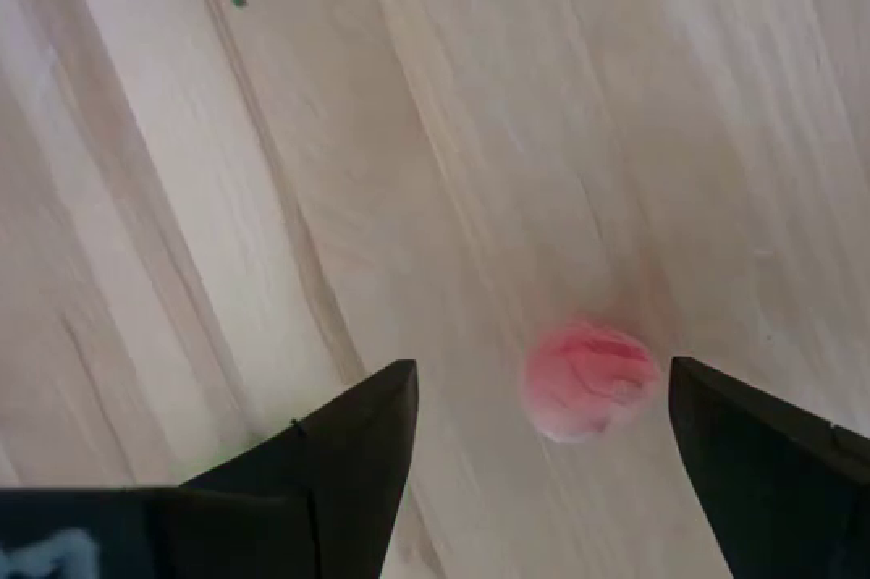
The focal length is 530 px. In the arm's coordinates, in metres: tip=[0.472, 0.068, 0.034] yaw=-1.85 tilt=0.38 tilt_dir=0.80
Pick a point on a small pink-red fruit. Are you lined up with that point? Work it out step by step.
Small pink-red fruit: pixel (591, 380)
Where the gripper would land: (550, 365)
Gap right in the picture ≈ 0.010 m
Gap up in the picture ≈ -0.001 m
Picture right, in the arm's axes = (cos(yaw), sin(yaw)) = (cos(-1.85), sin(-1.85)) = (-0.276, -0.961)
Picture up, in the arm's axes = (-sin(yaw), cos(yaw)) = (0.961, -0.276)
Move = gap right × picture right + gap up × picture up = 0.010 × (-0.276, -0.961) + (-0.001) × (0.961, -0.276) = (-0.004, -0.009) m
Target = tip + move = (0.472, 0.068) + (-0.004, -0.009) = (0.468, 0.059) m
Length of the move = √((-0.004)² + (-0.009)²) = 0.010 m
Lined up (within 0.02 m)? 0.010 < 0.02, so yes
